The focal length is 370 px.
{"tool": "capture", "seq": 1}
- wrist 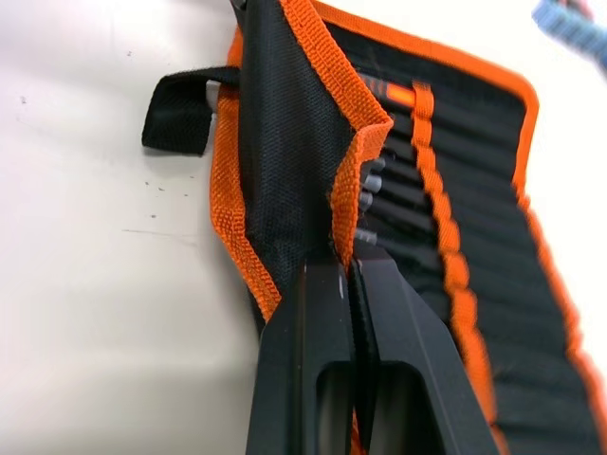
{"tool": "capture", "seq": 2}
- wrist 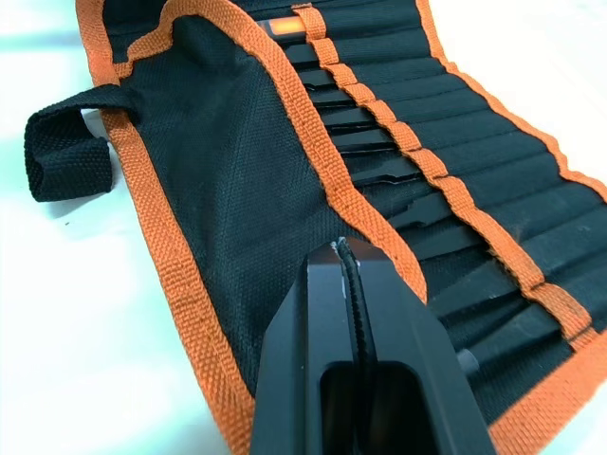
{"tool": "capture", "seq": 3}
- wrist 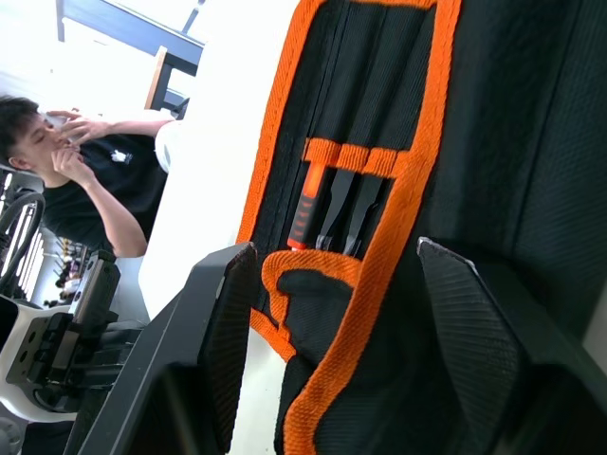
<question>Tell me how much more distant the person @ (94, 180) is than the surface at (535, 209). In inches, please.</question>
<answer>Roughly 34.6 inches.</answer>
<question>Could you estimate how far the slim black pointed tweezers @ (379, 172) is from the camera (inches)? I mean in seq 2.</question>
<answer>About 5.2 inches.</answer>
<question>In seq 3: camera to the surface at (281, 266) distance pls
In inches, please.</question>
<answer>About 6.2 inches.</answer>
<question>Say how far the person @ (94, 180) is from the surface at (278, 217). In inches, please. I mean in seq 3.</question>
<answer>It's about 37.2 inches.</answer>
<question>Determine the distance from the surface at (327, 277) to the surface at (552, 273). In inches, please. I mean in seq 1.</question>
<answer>Around 5.5 inches.</answer>
